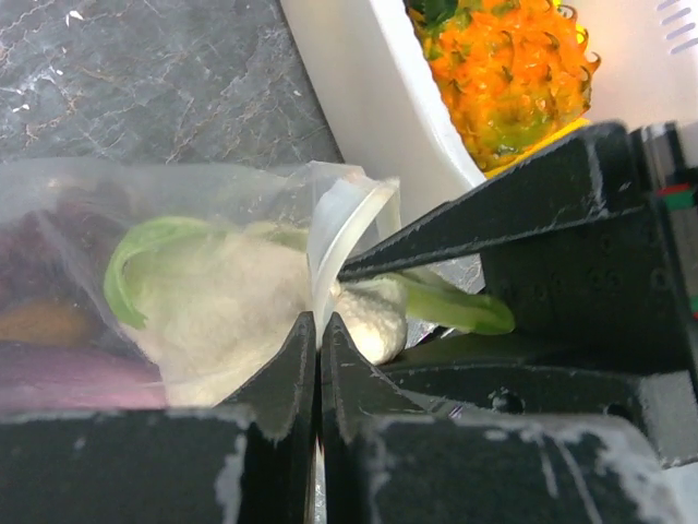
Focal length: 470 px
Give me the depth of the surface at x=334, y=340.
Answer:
About 116 millimeters
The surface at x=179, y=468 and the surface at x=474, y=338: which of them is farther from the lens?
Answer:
The surface at x=474, y=338
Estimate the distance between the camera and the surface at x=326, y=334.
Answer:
About 122 millimeters
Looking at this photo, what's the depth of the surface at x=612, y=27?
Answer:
About 401 millimeters
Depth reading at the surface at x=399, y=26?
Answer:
About 234 millimeters
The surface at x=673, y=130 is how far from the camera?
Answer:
About 113 millimeters
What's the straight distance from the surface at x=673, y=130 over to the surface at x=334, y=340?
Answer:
About 94 millimeters
